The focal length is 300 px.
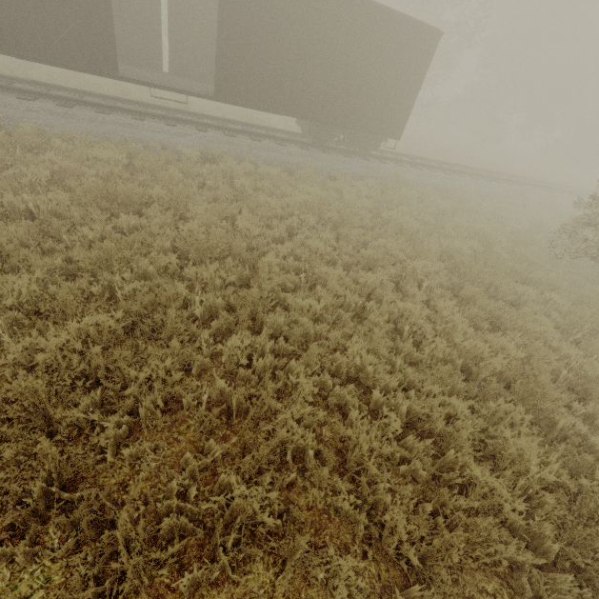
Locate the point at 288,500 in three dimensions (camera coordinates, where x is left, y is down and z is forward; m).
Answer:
(0.12, 2.10, 3.18)

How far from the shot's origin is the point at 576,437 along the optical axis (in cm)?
439

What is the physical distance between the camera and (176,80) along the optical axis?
1098 cm

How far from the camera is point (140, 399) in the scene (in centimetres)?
340

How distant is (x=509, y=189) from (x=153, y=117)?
1853 centimetres

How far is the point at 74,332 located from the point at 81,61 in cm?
944

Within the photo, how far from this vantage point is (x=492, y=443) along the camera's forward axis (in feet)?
13.4

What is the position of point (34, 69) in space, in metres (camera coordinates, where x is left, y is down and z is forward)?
(11.81, -10.24, 13.59)

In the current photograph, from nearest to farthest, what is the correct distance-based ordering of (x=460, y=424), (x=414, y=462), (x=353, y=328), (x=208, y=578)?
(x=208, y=578) < (x=414, y=462) < (x=460, y=424) < (x=353, y=328)

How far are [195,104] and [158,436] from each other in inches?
721

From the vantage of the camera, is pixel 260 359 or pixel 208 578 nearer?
pixel 208 578

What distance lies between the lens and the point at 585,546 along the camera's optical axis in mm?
3217

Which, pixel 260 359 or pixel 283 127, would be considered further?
pixel 283 127

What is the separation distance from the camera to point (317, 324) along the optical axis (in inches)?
215

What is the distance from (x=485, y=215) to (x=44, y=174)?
14.0 meters

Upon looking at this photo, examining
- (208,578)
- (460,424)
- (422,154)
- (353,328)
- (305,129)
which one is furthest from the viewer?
(422,154)

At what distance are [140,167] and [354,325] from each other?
6.95m

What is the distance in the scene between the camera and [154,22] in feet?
36.1

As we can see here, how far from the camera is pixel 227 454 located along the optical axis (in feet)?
11.1

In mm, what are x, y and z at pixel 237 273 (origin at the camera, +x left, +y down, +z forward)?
(1124, -469, 5536)

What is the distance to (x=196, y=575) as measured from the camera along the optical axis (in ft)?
8.02

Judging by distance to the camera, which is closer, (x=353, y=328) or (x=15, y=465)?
(x=15, y=465)
